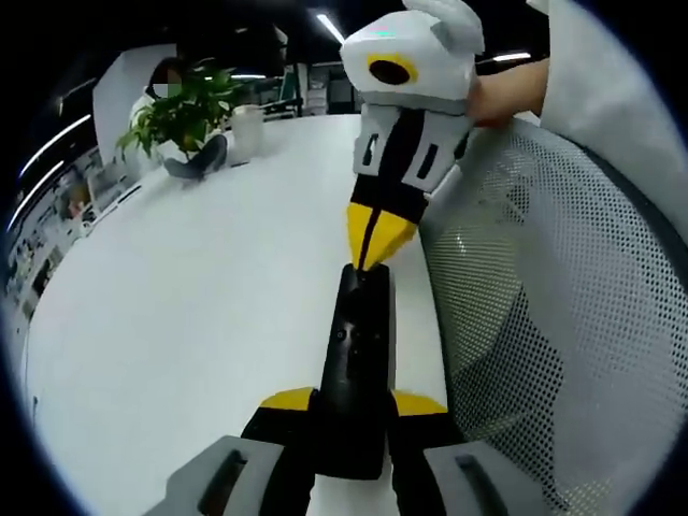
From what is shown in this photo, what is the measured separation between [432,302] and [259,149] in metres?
0.541

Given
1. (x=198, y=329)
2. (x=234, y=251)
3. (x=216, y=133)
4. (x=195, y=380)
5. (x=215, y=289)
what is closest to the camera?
(x=195, y=380)

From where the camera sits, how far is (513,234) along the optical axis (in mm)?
149

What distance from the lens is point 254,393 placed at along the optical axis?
4.87 inches

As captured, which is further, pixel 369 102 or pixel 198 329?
pixel 198 329

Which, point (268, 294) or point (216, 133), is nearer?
point (268, 294)

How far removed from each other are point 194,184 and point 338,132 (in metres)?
0.488

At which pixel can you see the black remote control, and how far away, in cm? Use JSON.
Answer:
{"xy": [360, 355], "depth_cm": 11.7}

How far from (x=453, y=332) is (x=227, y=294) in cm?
20.3

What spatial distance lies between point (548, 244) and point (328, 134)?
708 mm

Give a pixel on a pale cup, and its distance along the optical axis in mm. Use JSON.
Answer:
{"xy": [248, 129], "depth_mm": 407}

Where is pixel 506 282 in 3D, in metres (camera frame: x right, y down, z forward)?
(0.118, 0.004, 0.149)

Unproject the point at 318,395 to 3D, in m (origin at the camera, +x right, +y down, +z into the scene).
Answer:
(-0.019, 0.059, 0.102)

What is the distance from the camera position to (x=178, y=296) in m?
0.178

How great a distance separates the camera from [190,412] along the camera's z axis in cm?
10.6

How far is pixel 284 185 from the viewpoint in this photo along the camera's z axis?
0.335 meters

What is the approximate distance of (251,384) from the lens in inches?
5.05

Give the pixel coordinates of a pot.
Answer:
[194,162]

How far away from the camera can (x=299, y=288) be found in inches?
7.35

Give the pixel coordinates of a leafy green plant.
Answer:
(183, 108)

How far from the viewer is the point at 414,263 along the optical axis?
8.14 inches
